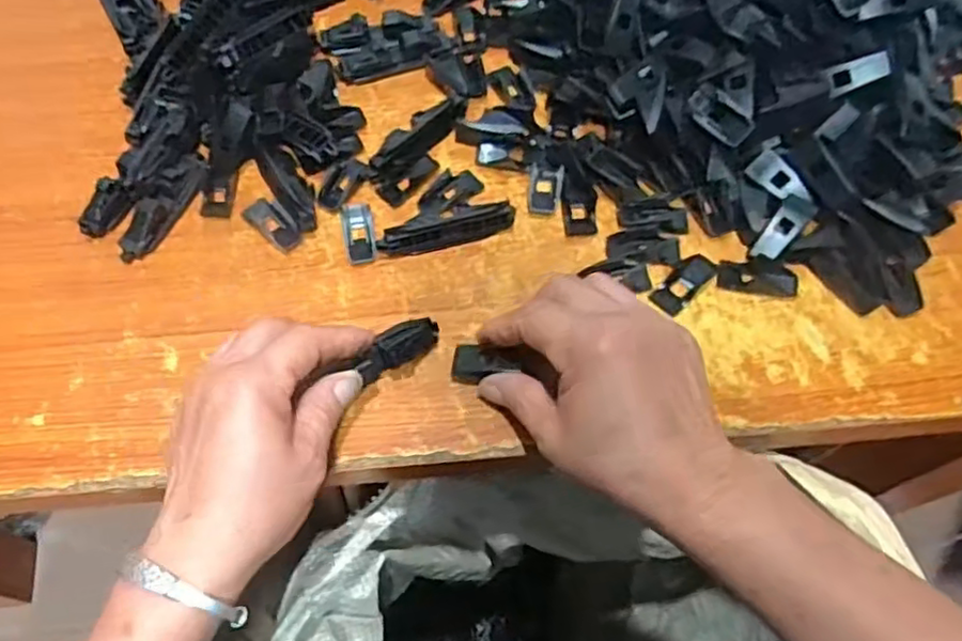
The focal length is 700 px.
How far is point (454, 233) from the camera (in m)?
0.401
